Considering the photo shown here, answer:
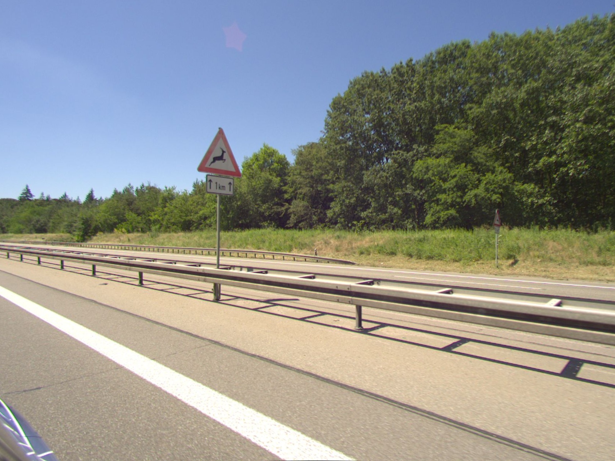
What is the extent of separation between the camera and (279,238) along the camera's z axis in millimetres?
40581

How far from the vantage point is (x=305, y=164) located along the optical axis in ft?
175

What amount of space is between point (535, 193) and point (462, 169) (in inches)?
239

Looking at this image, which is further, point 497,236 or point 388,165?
point 388,165

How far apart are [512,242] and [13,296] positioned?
2532cm

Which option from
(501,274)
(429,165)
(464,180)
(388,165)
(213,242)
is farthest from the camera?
(213,242)

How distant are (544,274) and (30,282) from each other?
2271 centimetres

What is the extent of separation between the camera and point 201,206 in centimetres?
7425

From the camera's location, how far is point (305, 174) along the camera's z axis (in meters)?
52.5

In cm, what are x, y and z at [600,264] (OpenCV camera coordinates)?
(1556, 175, 1993)

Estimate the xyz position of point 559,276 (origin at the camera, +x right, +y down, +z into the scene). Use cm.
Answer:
(1311, 230, 1957)

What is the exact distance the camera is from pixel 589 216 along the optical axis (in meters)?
31.7

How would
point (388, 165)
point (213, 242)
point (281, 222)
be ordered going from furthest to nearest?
point (281, 222) > point (213, 242) > point (388, 165)

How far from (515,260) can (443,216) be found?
10327 mm

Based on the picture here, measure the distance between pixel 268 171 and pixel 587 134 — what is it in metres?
46.9

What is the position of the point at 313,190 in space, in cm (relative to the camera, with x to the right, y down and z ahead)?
(80, -543, 5376)

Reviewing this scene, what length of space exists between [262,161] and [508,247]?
4398cm

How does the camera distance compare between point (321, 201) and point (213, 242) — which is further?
point (321, 201)

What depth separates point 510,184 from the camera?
1255 inches

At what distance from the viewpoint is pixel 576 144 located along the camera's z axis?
92.9ft

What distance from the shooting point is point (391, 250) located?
28.7 m

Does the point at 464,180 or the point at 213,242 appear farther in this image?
the point at 213,242

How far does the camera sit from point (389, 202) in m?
40.5
